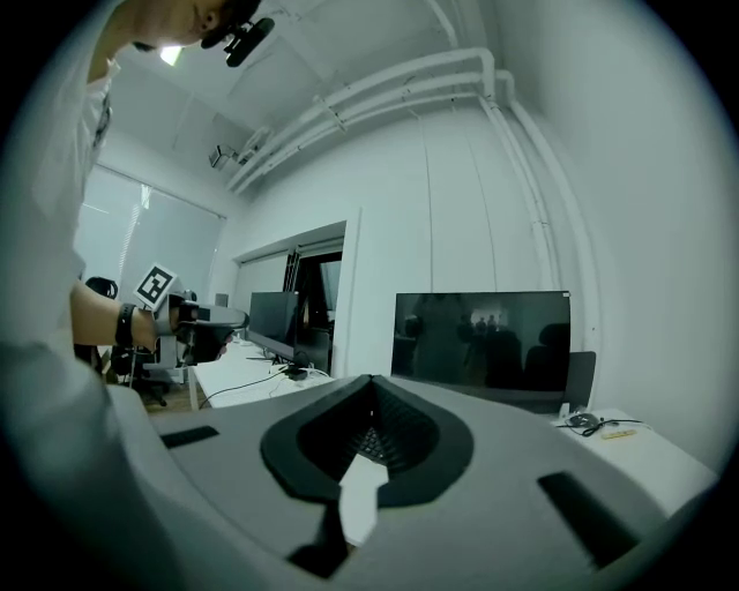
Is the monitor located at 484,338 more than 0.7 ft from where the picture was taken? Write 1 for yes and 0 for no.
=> 1
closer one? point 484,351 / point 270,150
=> Point 484,351.
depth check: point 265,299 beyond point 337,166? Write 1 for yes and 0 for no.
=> 0
